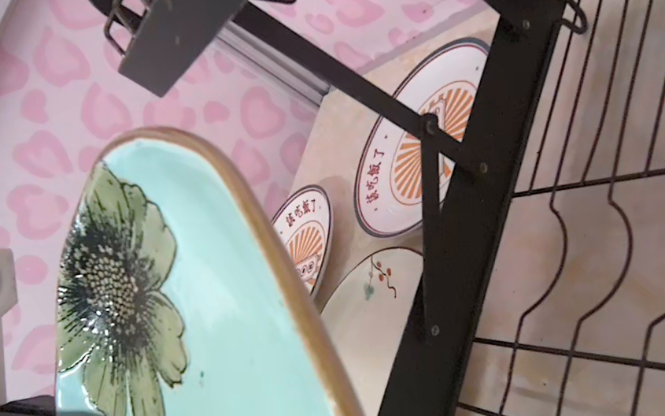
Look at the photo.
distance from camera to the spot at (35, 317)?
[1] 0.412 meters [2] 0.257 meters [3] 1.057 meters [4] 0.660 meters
[4] 0.660 meters
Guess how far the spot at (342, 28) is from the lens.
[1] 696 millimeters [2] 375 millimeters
[1] 696 millimeters
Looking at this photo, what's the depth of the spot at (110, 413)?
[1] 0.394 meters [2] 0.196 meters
[2] 0.196 meters
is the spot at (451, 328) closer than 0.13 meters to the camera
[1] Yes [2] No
[2] No
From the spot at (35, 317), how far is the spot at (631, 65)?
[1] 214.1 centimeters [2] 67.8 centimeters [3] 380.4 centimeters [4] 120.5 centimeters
[2] 67.8 centimeters
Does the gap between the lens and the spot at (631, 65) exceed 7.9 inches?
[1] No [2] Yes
[2] Yes
